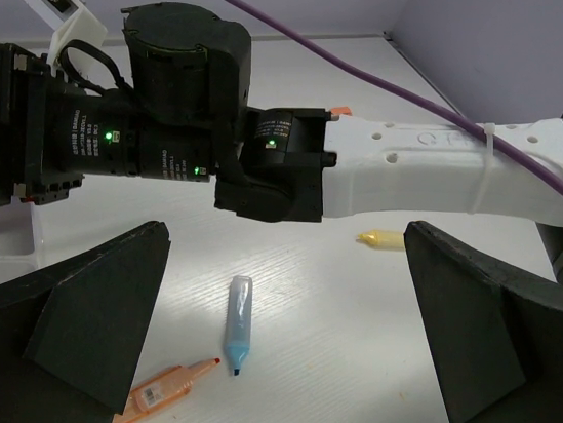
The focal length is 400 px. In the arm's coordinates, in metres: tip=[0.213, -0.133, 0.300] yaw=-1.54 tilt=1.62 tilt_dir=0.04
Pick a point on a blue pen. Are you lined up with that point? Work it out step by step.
Blue pen: pixel (238, 322)
Where the gripper would land if lowered vertically: (191, 411)
Error right in the image ~ 0.033 m
Error up in the image ~ 0.082 m
Image right, in the arm's axes = (cos(yaw), sin(yaw)) = (cos(-1.54), sin(-1.54)) = (0.031, -1.000)
Image up, in the arm's axes = (-sin(yaw), cos(yaw)) = (1.000, 0.031)
Move = error right * image right + error up * image up = 0.033 * (0.031, -1.000) + 0.082 * (1.000, 0.031) = (0.083, -0.030) m
Goal = tip + move = (0.213, -0.133) + (0.083, -0.030) = (0.296, -0.163) m
Distance to move = sqrt(0.083**2 + (-0.030)**2) = 0.088 m
Lined up (within 0.02 m)? 0.088 >= 0.02, so no
